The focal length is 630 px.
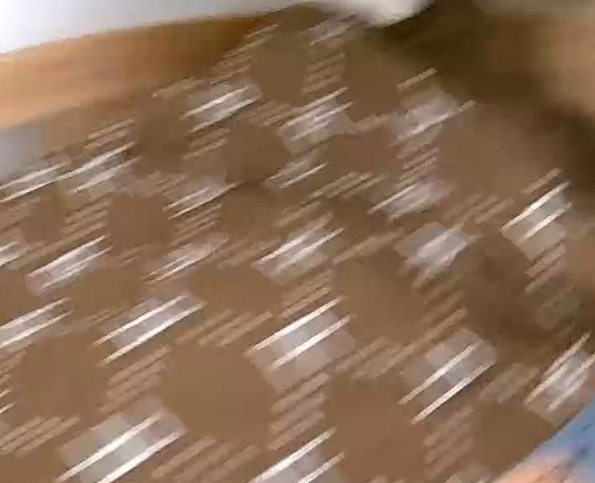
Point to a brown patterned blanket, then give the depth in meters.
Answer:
[116, 319], 0.293 meters

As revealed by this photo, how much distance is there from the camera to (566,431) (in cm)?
26.4

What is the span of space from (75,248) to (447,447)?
0.251m

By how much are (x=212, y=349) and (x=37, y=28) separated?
0.369m

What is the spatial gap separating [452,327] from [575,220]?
0.092 meters

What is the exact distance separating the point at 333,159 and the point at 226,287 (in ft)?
0.390

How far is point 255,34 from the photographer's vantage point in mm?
473

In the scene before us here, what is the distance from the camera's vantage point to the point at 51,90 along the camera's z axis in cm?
44.6

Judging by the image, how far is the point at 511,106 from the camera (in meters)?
0.443

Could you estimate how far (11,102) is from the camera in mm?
427

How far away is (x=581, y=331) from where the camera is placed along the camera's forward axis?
0.990 ft

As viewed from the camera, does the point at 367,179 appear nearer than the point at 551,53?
Yes

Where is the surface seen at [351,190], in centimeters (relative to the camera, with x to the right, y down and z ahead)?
(3.1, -3.0, 36.2)

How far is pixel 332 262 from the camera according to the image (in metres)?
0.336

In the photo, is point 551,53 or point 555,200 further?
point 551,53

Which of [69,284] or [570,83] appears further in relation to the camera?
[570,83]

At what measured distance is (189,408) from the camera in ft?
0.831

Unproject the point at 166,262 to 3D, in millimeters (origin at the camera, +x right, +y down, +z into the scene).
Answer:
(-74, 11, 349)
